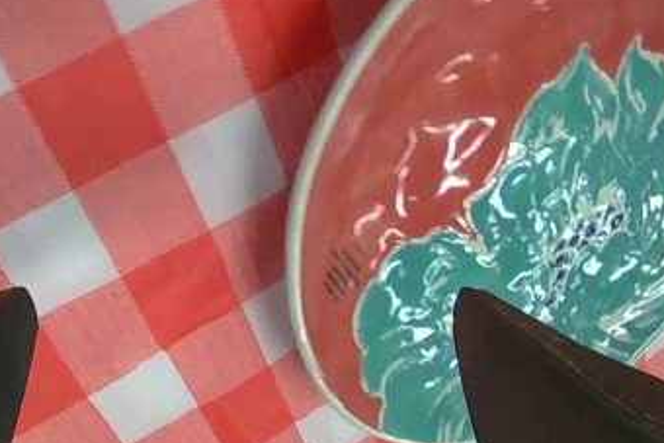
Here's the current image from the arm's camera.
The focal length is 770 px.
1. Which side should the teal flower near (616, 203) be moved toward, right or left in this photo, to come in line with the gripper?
Left.
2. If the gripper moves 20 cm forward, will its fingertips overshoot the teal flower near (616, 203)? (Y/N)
Y.
